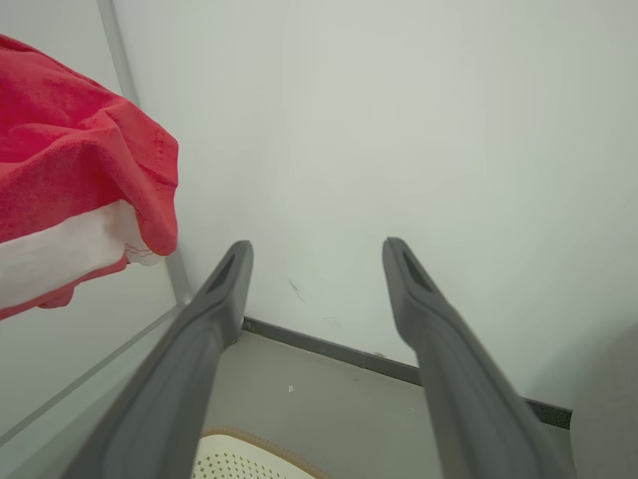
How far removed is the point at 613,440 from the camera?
35.5 cm

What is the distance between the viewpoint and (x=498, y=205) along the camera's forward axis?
476mm

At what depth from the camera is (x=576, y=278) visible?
0.47 meters

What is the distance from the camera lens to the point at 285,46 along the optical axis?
1.655 feet

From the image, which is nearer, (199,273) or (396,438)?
(396,438)

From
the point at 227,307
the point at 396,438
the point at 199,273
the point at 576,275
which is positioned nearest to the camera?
the point at 227,307

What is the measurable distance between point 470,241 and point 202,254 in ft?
1.95

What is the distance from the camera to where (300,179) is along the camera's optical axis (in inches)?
23.52

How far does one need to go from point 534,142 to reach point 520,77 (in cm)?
8.0

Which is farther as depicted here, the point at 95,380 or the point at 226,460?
the point at 95,380

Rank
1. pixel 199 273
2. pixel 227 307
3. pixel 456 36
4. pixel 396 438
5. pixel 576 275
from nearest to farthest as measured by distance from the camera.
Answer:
1. pixel 227 307
2. pixel 456 36
3. pixel 576 275
4. pixel 396 438
5. pixel 199 273

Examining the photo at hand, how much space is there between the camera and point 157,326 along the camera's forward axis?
31.34 inches

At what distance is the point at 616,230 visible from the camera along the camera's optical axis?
1.397 ft

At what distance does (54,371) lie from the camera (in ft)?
1.95

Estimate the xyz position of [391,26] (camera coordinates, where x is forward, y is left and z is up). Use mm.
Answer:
(435, -95, 280)

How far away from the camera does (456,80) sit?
0.43 m

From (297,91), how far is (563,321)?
53.6 cm

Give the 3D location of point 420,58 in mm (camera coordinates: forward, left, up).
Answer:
(438, -133, 238)

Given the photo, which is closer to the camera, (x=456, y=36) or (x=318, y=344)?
(x=456, y=36)

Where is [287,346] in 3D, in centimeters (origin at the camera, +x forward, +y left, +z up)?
(80.4, 7.7, -26.0)

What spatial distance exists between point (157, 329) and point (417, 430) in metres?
0.62

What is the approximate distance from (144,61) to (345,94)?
0.43 meters

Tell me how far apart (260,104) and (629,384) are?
62.0 cm
